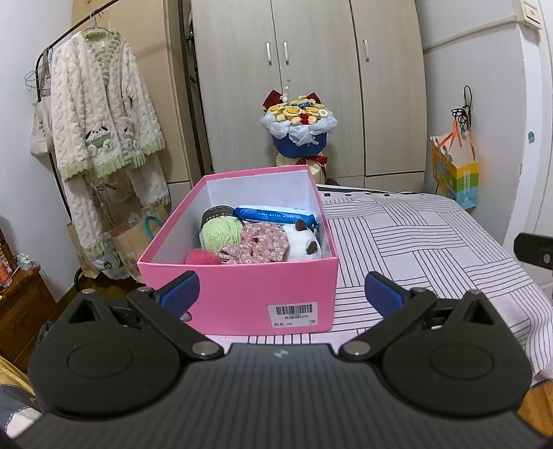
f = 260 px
> Which is more close to camera, point x=285, y=34 or point x=418, y=172?
point x=285, y=34
> Find the distance between point x=352, y=382 and the camera. In centimetres, please. Number only.
4.7
> Can you tell if point x=371, y=147 is closer to the camera than point x=312, y=158? True or false?
False.
> What's the 3D distance point x=418, y=172 to point x=371, y=147? In centimetres, please. Number only.
30.7
> Tell me the distance from the viewpoint to point x=232, y=142. In centimetres, please. Number only.
111.7
